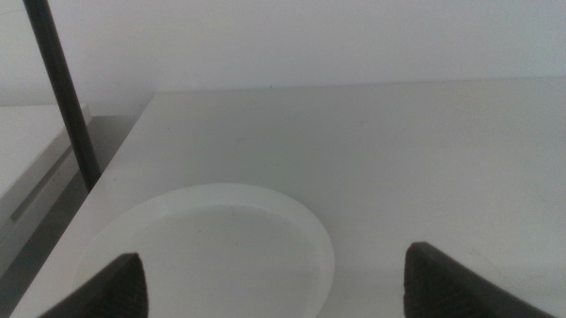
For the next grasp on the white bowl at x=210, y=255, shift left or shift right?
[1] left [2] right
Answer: 1
